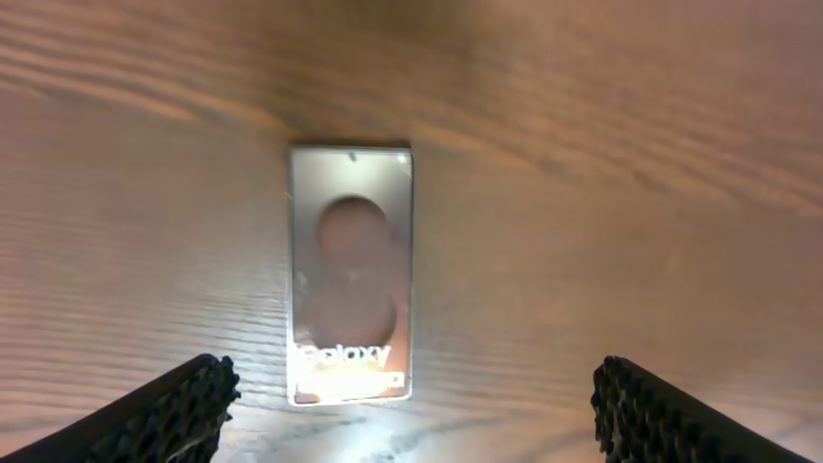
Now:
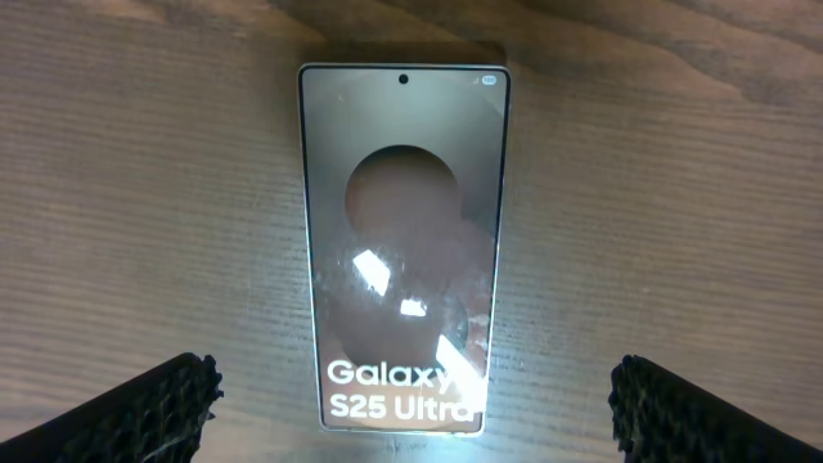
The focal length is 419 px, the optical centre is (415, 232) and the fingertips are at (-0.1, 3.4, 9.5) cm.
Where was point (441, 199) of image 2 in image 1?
[376, 230]
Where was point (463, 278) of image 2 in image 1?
[393, 281]
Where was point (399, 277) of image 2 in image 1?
[352, 282]
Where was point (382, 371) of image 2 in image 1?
[338, 351]
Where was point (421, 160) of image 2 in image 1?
[363, 205]
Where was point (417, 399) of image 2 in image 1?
[363, 371]
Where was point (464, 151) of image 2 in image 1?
[390, 199]
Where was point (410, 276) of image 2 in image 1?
[359, 281]
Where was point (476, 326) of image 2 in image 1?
[403, 313]
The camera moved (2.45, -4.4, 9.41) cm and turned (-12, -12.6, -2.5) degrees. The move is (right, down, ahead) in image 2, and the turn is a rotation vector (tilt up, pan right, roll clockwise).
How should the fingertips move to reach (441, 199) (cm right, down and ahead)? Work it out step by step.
Same point in image 1: (376, 230)
Lens distortion: small
With the camera's turn undone = (376, 230) rotated by (12, 12.6, 2.5) degrees = (471, 141)
Disparity in y = 141 − 199 = -58 px
Pixels from centre = 141 − 232 = -91 px
Depth = (focal length × move down − pixels from centre × move ahead) ÷ disparity = (419 × (-4.4) − (-91) × 9.41) ÷ (-58) = (-1843.6 − (-856.31)) ÷ (-58) = -987.29 ÷ (-58) = 17.0 cm
Right of the camera = (x − centre x) × depth ÷ focal length = (441 − 415) × 17.0 ÷ 419 = 1.1 cm
Down from the camera = (y − centre y) × depth ÷ focal length = (199 − 232) × 17.0 ÷ 419 = -1.3 cm
Offset = (right, down, depth) − fingertips = (1.1, -1.3, 17.0) − (-0.1, 3.4, 9.5) = (1.2, -4.7, 7.5) cm
Between the fingers? no
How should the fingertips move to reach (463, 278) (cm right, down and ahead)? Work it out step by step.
Same point in image 1: (393, 281)
Lens distortion: small
With the camera's turn undone = (393, 281) rotated by (12, 12.6, 2.5) degrees = (486, 194)
Disparity in y = 194 − 278 = -84 px
Pixels from centre = 194 − 232 = -38 px
Depth = (focal length × move down − pixels from centre × move ahead) ÷ disparity = (419 × (-4.4) − (-38) × 9.41) ÷ (-84) = (-1843.6 − (-357.58)) ÷ (-84) = -1486.02 ÷ (-84) = 17.7 cm
Right of the camera = (x − centre x) × depth ÷ focal length = (463 − 415) × 17.7 ÷ 419 = 2.0 cm
Down from the camera = (y − centre y) × depth ÷ focal length = (278 − 232) × 17.7 ÷ 419 = 1.9 cm
Offset = (right, down, depth) − fingertips = (2.0, 1.9, 17.7) − (-0.1, 3.4, 9.5) = (2.1, -1.5, 8.2) cm
Between the fingers? no
